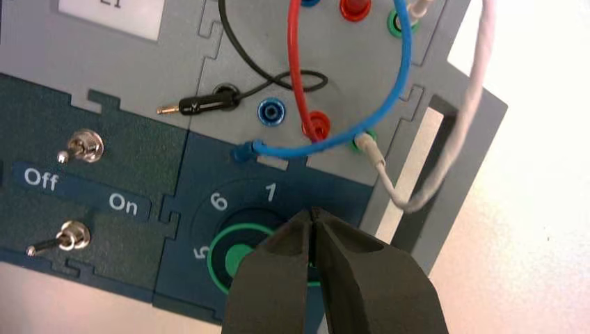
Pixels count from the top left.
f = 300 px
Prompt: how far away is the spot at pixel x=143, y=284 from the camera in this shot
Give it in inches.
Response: 6.9 inches.

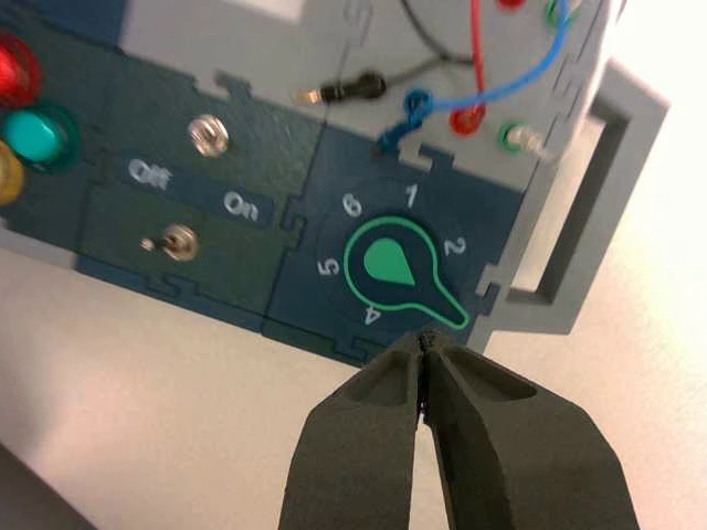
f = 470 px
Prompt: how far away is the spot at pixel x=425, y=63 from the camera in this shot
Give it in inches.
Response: 8.3 inches.

